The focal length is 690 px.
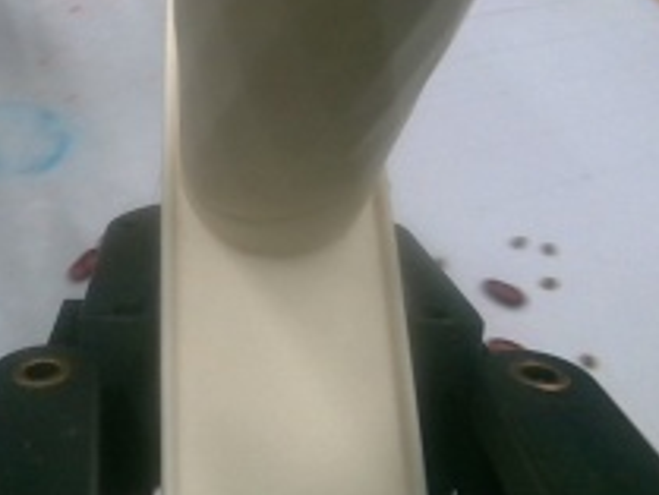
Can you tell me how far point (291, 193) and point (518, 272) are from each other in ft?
0.728

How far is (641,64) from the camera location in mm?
408

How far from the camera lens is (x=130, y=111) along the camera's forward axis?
0.296m

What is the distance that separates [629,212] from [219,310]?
0.936 feet

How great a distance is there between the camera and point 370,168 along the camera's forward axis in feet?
0.279

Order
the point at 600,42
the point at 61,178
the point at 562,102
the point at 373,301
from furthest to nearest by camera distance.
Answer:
the point at 600,42 > the point at 562,102 > the point at 61,178 > the point at 373,301

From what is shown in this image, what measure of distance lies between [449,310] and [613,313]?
22.0 cm

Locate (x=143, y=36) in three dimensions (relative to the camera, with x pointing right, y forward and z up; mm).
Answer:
(-93, 331, 106)

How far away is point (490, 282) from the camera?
11.11 inches

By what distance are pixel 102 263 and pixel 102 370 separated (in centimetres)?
1.8

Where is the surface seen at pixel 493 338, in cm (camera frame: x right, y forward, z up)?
(5.7, 26.2, -3.3)

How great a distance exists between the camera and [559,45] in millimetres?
404

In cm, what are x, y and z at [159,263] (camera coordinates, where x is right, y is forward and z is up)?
(-2.2, 8.8, -0.2)

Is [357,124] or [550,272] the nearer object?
[357,124]

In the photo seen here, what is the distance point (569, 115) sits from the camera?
36.5cm

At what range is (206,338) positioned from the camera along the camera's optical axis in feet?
0.257

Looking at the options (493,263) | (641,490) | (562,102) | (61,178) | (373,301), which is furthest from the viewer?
(562,102)

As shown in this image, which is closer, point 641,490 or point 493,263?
point 641,490

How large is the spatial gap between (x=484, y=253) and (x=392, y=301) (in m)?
0.213

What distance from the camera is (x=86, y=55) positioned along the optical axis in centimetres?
31.4

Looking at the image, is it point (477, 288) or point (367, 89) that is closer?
point (367, 89)

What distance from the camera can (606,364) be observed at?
0.272 meters

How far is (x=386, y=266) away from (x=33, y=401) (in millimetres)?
45
